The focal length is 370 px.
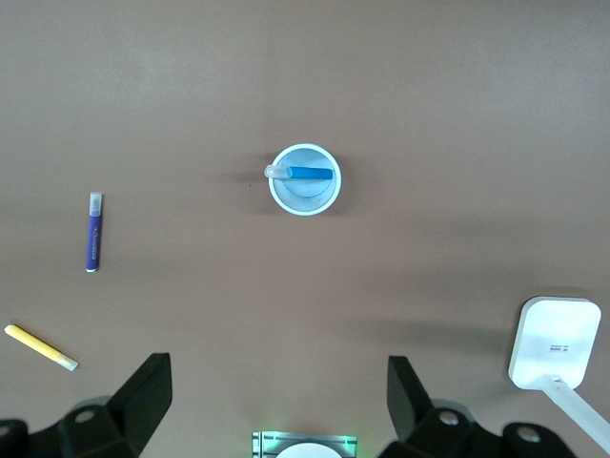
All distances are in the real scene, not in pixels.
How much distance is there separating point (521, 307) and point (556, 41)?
400 mm

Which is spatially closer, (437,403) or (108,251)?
(108,251)

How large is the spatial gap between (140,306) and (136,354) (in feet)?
0.311

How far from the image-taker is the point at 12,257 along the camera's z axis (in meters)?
0.606

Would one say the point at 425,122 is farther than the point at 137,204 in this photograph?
No

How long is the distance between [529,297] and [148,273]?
0.627m

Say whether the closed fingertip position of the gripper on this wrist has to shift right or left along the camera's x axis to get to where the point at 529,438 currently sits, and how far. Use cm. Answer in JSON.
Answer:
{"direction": "right", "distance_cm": 6.8}

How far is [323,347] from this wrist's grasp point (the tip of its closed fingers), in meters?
0.492

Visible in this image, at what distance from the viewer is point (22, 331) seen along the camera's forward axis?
63.6cm

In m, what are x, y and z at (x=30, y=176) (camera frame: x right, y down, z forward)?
(-0.431, -0.085, 0.570)

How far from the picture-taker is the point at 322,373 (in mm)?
647

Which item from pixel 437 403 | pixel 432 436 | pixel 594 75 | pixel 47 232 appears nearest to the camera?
pixel 432 436

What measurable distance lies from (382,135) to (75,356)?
2.124 ft

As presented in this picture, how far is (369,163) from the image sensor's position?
55.0cm

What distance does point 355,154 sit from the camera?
1.797 ft

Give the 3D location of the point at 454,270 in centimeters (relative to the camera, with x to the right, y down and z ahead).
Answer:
(23.6, 6.4, 59.0)

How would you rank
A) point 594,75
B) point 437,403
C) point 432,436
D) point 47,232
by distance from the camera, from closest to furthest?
point 432,436 < point 594,75 < point 47,232 < point 437,403

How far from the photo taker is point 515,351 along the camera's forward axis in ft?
2.014

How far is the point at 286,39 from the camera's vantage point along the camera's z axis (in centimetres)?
51.0

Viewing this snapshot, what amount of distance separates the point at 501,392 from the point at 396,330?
228 mm

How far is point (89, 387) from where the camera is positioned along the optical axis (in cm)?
66.9

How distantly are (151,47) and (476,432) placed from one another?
58.6 centimetres

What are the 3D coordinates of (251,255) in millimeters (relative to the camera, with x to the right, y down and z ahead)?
(-90, 40, 593)

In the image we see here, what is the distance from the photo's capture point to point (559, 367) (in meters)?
0.608

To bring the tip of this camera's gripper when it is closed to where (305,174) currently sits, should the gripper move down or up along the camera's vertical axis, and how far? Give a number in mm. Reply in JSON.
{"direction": "up", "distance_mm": 135}

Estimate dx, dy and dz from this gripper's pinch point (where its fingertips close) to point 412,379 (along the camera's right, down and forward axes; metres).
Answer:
(0.047, -0.008, -0.036)

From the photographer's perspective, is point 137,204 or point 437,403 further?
point 437,403
